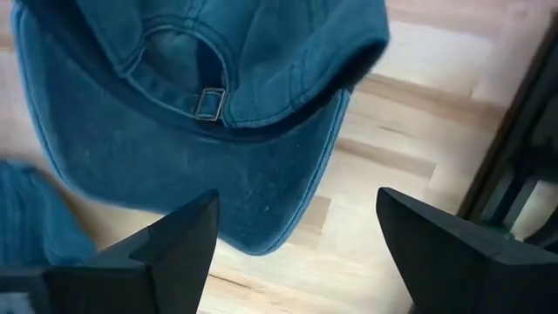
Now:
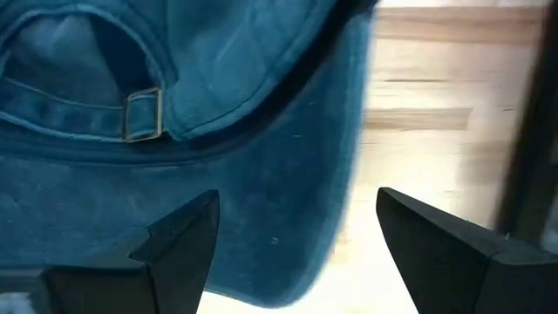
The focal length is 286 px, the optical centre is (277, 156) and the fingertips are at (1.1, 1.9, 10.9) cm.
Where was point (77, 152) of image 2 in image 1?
[163, 115]
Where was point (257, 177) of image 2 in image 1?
[266, 163]
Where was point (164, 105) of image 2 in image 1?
[224, 101]
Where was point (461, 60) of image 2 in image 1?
[435, 128]
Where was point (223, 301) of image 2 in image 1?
[224, 248]
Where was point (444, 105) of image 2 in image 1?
[416, 155]
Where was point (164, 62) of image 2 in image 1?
[232, 75]
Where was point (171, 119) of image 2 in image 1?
[226, 112]
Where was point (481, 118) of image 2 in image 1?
[444, 172]
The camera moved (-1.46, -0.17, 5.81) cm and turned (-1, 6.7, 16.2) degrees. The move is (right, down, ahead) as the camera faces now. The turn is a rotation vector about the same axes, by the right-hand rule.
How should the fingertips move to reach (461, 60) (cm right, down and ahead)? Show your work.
Match in image 1: (435, 128)
Lens distortion: small
With the camera's turn undone = (435, 128) rotated by (1, -6.7, -16.2) degrees = (381, 88)
Disparity in x = 381 − 461 = -80 px
Pixels from centre = 381 − 277 = 104 px
Depth = (focal length × move right − pixels from centre × move ahead) ÷ disparity = (286 × (-1.46) − 104 × 5.81) ÷ (-80) = (-417.56 − 604.24) ÷ (-80) = -1021.8 ÷ (-80) = 12.8 cm
Right of the camera ≈ 8.4 cm
Down from the camera ≈ -4.4 cm
From the fingertips = (right, down, depth) − fingertips = (8.4, -4.4, 12.8) − (1.1, 1.9, 10.9) = (7.3, -6.3, 1.9) cm
Would the fingertips close on that exact spot? no
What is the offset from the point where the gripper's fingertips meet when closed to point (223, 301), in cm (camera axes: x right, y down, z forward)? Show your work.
Match in image 1: (224, 248)
Lens distortion: small
With the camera's turn undone = (224, 248) rotated by (1, -6.7, -16.2) degrees = (217, 261)
Disparity in y = 261 − 301 = -40 px
Pixels from centre = 261 − 156 = 105 px
Depth = (focal length × move down − pixels from centre × move ahead) ÷ disparity = (286 × (-0.17) − 105 × 5.81) ÷ (-40) = (-48.62 − 610.05) ÷ (-40) = -658.67 ÷ (-40) = 16.5 cm
Right of the camera = (x − centre x) × depth ÷ focal length = (223 − 277) × 16.5 ÷ 286 = -3.1 cm
Down from the camera = (y − centre y) × depth ÷ focal length = (301 − 156) × 16.5 ÷ 286 = 8.4 cm
From the fingertips = (right, down, depth) − fingertips = (-3.1, 8.4, 16.5) − (1.1, 1.9, 10.9) = (-4.2, 6.5, 5.6) cm
Would the fingertips close on that exact spot? no
